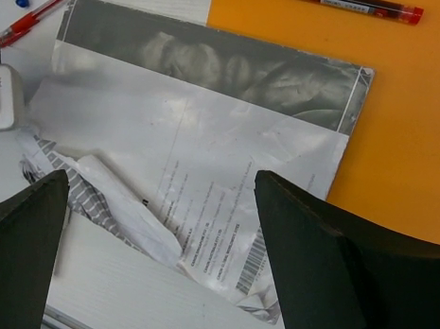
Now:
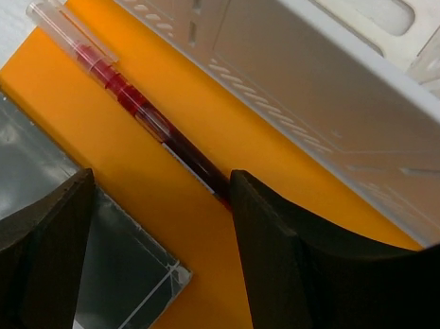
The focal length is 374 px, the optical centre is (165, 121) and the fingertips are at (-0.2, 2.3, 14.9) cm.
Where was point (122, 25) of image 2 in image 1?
out of view
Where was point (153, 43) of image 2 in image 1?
out of view
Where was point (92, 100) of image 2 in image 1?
[266, 2]
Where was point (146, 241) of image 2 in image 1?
[333, 63]
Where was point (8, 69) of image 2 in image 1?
[211, 16]
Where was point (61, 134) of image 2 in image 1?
[256, 34]
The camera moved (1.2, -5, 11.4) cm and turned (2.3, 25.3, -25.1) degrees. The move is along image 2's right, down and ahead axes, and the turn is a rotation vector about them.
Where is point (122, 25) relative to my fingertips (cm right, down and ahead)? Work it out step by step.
In image 1: out of view, so can't triangulate
Estimated depth ~ 16.7 cm
Right of the camera = (x - centre x) * depth / focal length = (122 - 165) * 16.7 / 374 = -1.9 cm
Down from the camera = (y - centre y) * depth / focal length = (25 - 121) * 16.7 / 374 = -4.3 cm
Offset = (right, down, depth) - fingertips = (-1.9, -4.3, 16.7) - (-0.2, 2.3, 14.9) = (-1.7, -6.6, 1.8) cm
Would closing now pinch that exact spot? no
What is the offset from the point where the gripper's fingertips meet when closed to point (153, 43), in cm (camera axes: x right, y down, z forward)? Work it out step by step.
In image 1: out of view, so can't triangulate
Estimated depth ~ 16.6 cm
Right of the camera = (x - centre x) * depth / focal length = (153 - 165) * 16.6 / 374 = -0.5 cm
Down from the camera = (y - centre y) * depth / focal length = (43 - 121) * 16.6 / 374 = -3.5 cm
Offset = (right, down, depth) - fingertips = (-0.5, -3.5, 16.6) - (-0.2, 2.3, 14.9) = (-0.3, -5.8, 1.7) cm
Would closing now pinch that exact spot? no
